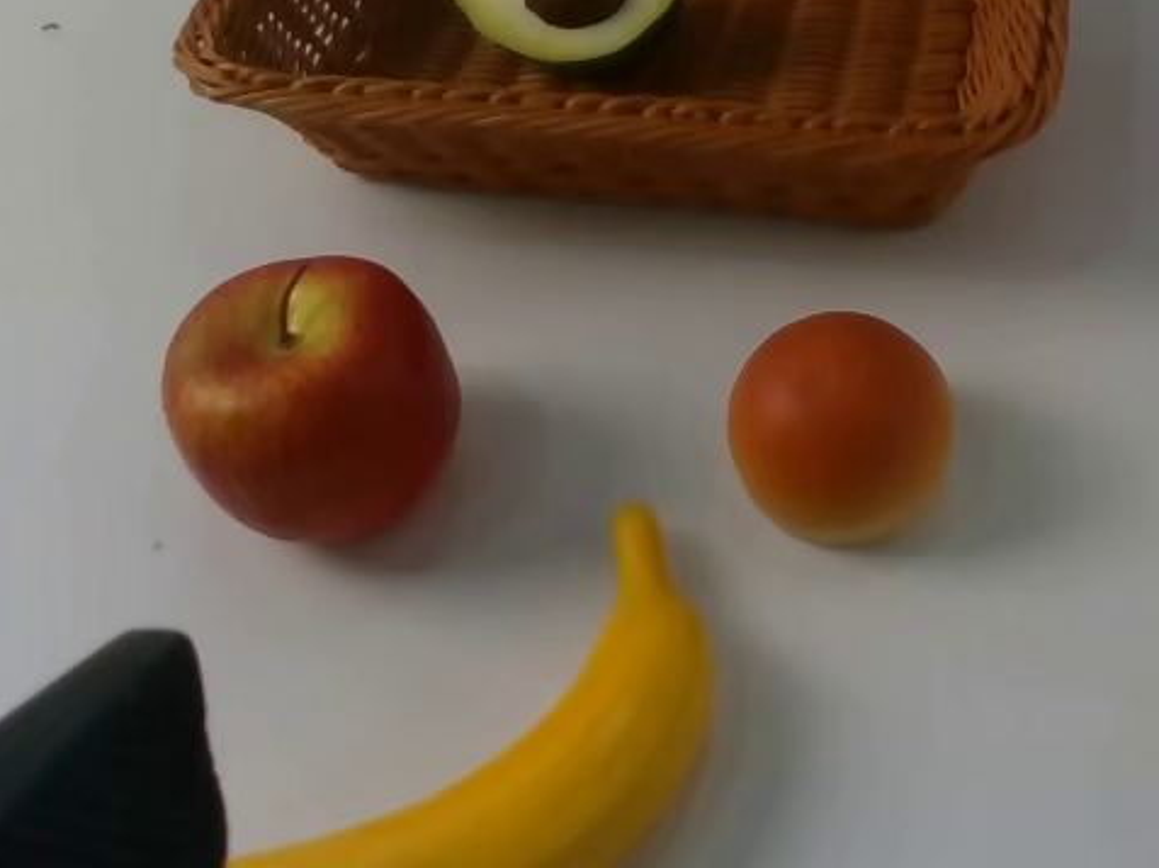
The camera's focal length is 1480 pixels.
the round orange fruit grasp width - 6.4 centimetres
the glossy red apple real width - 7.6 centimetres
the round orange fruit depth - 40.3 centimetres
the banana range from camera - 35.9 centimetres
